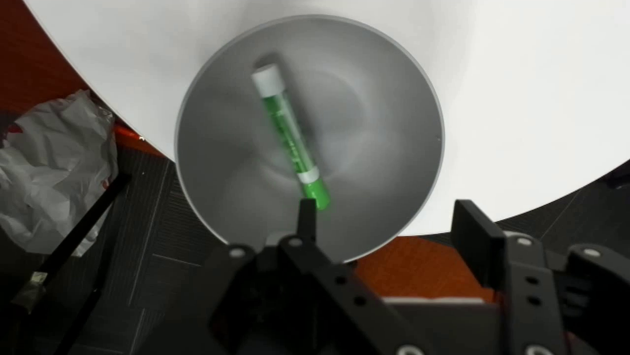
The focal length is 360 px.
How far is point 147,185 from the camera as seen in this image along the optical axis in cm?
110.4

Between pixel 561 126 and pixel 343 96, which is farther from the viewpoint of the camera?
pixel 561 126

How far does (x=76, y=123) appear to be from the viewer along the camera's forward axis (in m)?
0.876

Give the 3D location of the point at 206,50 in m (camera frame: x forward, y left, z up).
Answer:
(0.250, 0.077, 0.089)

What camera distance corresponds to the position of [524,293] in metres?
0.090

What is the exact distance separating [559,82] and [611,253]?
0.230 m

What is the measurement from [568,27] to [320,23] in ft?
0.653

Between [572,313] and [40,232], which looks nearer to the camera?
[572,313]

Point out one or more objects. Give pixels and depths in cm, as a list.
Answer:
- marker (290, 135): 26.0 cm
- bowl (393, 123): 26.9 cm

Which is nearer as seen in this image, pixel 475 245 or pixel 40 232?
pixel 475 245

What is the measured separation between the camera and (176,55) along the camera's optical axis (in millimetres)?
250

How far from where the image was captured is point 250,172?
283 mm

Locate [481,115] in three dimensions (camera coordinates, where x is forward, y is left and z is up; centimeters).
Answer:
(29.7, -13.5, 5.2)

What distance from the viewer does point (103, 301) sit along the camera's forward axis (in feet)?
4.249

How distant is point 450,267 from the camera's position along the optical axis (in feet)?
4.073

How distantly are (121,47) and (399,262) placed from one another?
3.662 ft

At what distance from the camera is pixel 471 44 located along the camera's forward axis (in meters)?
0.269

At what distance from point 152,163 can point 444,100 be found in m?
0.983
